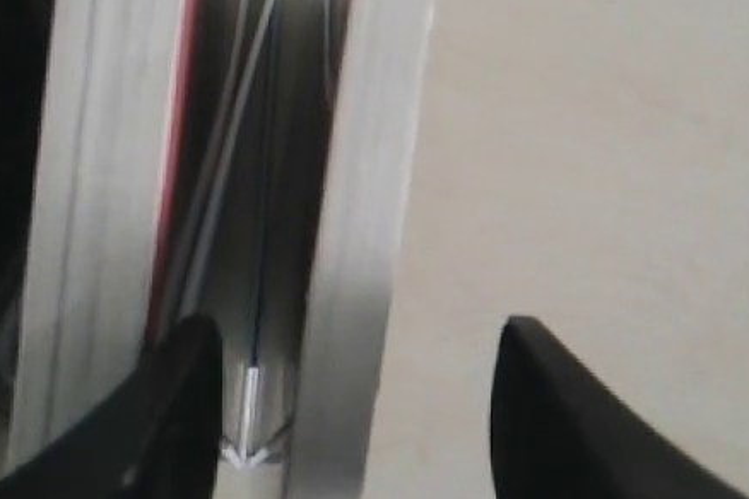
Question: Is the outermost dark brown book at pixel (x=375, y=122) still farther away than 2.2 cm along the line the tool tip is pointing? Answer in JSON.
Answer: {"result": false}

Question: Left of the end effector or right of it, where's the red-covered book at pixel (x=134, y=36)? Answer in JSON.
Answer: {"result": "left"}

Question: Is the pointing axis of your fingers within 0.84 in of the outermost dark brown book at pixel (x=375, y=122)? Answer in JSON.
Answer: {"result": false}

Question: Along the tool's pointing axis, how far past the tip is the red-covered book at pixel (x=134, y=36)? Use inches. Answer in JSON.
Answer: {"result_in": 0.5}

